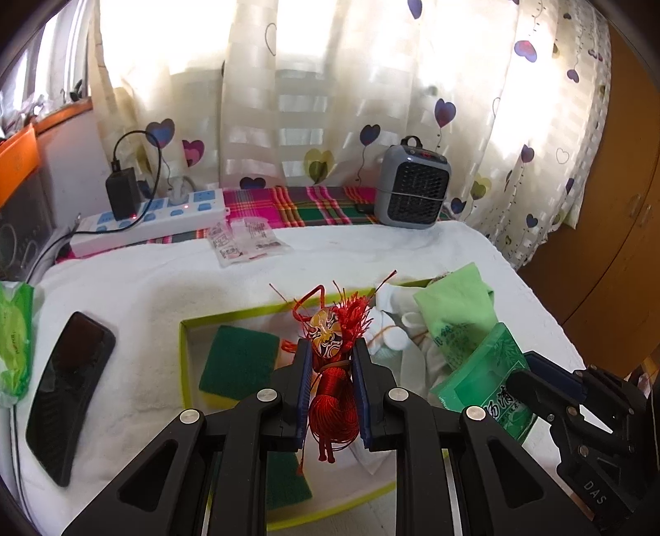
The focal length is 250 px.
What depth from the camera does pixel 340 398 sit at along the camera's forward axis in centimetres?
10.5

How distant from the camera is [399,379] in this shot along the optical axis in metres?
0.173

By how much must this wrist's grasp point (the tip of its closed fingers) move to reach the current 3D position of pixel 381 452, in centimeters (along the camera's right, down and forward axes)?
(3.7, 8.7, 1.7)

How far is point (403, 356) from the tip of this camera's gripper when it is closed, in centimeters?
7.9

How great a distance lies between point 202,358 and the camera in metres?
0.167

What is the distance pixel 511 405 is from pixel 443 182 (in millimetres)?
337

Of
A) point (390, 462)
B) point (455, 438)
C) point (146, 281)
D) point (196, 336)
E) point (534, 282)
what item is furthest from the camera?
point (534, 282)

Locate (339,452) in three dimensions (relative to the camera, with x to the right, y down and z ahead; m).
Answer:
(0.006, 0.121, 0.150)

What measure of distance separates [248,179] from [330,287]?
266 millimetres

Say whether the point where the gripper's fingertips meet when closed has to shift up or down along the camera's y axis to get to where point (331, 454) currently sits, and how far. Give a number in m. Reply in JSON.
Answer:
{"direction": "down", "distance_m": 0.047}

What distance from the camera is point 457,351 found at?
0.174 metres

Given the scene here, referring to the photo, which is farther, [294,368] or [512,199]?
[512,199]

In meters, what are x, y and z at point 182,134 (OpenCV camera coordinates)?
(-0.227, -0.225, 0.294)

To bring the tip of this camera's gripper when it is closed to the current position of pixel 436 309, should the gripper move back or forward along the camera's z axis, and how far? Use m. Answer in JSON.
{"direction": "forward", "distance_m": 0.050}

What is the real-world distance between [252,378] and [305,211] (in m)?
0.300

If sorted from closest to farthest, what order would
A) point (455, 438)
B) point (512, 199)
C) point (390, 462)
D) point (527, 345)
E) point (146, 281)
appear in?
point (455, 438) < point (390, 462) < point (146, 281) < point (527, 345) < point (512, 199)

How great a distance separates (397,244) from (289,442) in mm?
332

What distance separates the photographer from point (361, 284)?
278 mm

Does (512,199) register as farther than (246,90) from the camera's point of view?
Yes

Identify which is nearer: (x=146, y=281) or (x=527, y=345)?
(x=146, y=281)

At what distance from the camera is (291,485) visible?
108 mm

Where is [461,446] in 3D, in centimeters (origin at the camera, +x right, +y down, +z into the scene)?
(4.1, 5.2, 5.9)

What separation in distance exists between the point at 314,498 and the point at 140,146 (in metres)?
0.468

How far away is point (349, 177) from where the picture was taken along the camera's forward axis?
1.519ft

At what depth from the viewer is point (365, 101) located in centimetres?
34.1

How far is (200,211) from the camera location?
304 millimetres

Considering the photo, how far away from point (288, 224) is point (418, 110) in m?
0.336
